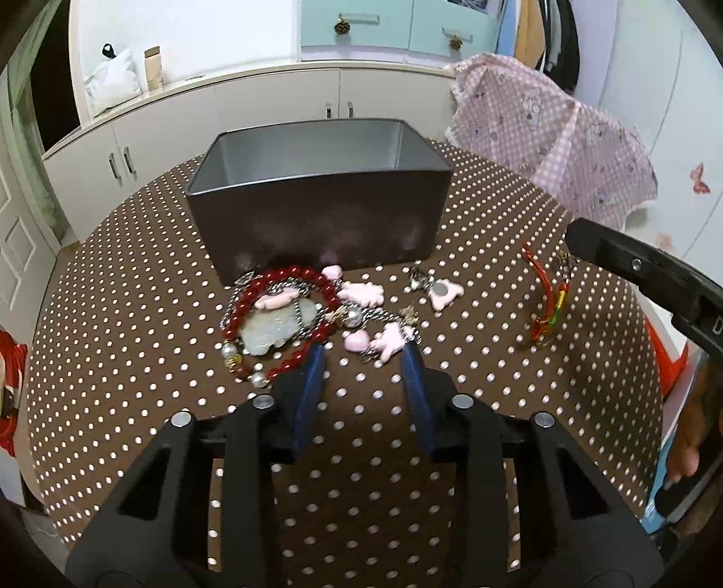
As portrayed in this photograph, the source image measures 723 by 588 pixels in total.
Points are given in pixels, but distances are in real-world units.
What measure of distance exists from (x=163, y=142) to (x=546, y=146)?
3.588 feet

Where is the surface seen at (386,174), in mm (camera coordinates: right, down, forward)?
(11, -50, 127)

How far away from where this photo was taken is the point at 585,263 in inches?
7.68

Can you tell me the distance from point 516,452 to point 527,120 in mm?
835

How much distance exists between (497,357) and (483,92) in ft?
3.097

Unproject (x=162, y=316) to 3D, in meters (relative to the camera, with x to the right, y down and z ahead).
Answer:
(-0.123, 0.022, 0.139)

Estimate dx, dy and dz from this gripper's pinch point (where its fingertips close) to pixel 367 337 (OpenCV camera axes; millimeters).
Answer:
(2, -7, 6)

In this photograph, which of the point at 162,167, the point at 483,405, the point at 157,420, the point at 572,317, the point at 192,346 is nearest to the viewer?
the point at 483,405

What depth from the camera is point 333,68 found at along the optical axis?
0.641 metres

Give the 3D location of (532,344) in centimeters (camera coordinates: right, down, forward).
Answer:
(10.1, 3.8, 14.3)

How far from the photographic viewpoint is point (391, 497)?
9.0 centimetres

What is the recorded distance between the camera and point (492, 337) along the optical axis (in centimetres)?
14.6

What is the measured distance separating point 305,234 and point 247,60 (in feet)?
3.987

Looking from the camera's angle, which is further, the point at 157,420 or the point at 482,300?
the point at 482,300

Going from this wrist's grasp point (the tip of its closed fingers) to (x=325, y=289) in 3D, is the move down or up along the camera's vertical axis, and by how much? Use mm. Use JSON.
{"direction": "up", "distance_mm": 30}

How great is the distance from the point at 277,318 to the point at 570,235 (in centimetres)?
14.7

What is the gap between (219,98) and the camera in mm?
600

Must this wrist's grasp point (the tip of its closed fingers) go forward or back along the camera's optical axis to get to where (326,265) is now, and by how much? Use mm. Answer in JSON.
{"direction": "forward", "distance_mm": 35}

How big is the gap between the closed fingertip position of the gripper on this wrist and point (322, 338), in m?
0.021

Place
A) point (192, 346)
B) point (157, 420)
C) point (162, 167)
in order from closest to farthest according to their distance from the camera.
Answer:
point (157, 420)
point (192, 346)
point (162, 167)

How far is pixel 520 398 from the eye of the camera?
121mm

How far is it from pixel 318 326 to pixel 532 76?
1.128m

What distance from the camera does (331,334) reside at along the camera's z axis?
0.467ft

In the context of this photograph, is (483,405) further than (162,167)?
No

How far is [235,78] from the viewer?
1.889 feet

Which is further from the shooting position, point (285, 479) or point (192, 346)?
point (192, 346)

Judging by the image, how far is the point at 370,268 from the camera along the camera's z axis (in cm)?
17.5
